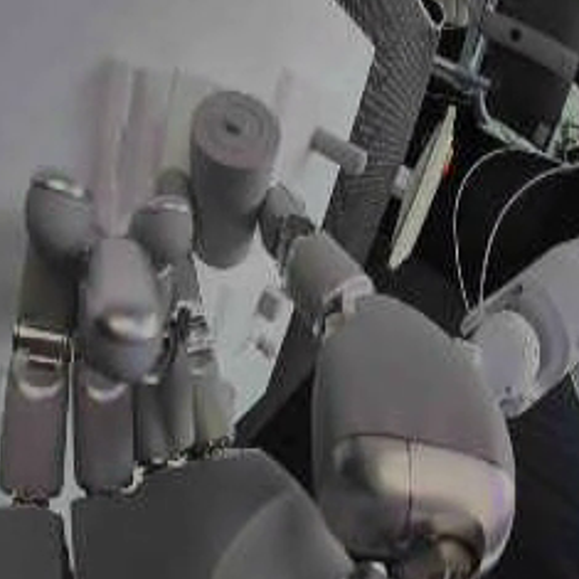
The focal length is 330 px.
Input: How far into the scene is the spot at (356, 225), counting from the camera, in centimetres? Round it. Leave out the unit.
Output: 55
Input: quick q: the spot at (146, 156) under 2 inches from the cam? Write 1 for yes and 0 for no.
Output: 0
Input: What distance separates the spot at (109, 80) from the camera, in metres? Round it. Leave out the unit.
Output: 0.10
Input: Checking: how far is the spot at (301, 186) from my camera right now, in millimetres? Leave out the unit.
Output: 267
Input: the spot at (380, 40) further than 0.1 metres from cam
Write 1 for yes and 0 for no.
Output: 1
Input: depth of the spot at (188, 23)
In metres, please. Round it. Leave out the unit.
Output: 0.12
